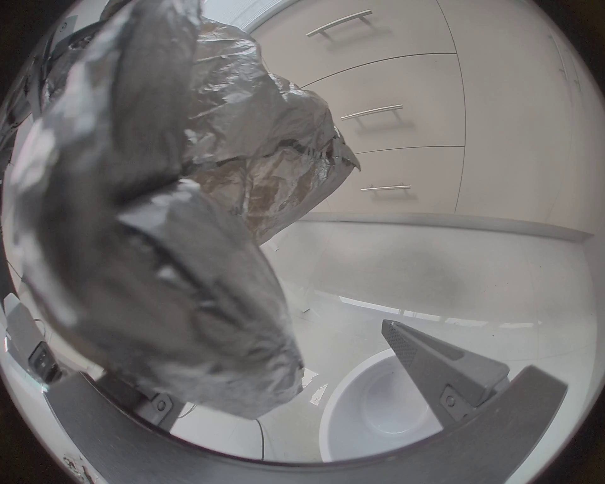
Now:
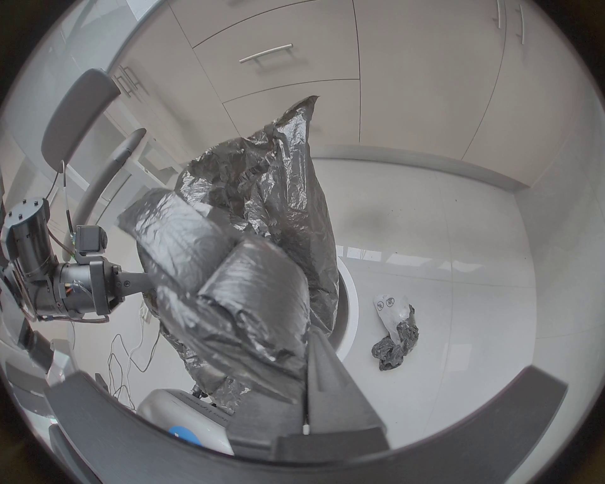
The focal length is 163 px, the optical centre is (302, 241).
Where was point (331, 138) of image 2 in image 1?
[427, 206]
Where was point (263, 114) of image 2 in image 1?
[357, 177]
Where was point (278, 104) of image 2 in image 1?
[376, 169]
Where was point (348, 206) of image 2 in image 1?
[445, 282]
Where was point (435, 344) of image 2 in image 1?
out of view
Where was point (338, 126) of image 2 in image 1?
[436, 194]
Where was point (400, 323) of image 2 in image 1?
out of view
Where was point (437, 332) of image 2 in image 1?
out of view
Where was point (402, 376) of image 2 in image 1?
out of view
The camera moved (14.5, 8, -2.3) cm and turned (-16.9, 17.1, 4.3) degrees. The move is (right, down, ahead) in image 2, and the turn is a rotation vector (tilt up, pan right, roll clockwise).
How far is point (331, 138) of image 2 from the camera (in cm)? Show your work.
Same point in image 1: (427, 206)
Lens distortion: too large to triangulate
Depth by eye ≈ 49.7 cm
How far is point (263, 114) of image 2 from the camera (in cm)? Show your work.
Same point in image 1: (357, 177)
Lens distortion: too large to triangulate
Depth by eye ≈ 45.4 cm
